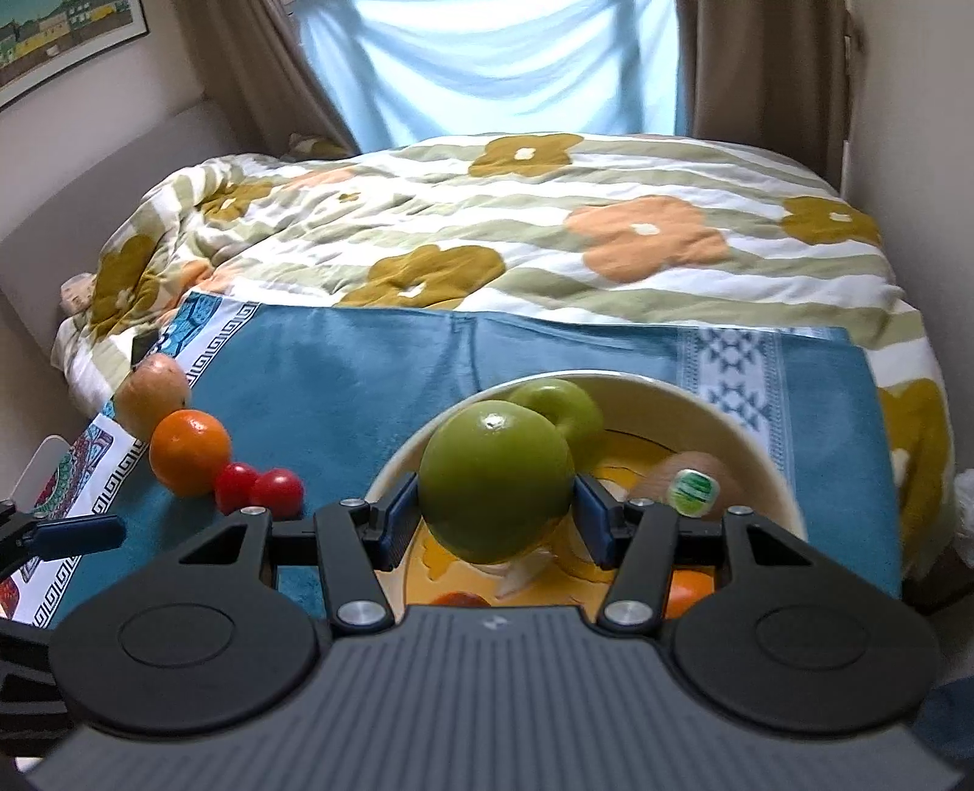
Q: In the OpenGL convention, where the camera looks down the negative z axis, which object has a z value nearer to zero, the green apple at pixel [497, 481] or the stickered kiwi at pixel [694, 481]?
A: the green apple
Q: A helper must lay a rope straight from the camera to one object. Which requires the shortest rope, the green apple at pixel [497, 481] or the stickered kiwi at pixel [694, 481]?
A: the green apple
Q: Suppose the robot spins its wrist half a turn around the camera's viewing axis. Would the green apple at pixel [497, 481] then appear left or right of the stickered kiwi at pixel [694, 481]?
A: right
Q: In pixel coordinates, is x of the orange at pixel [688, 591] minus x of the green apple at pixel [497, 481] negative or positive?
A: positive
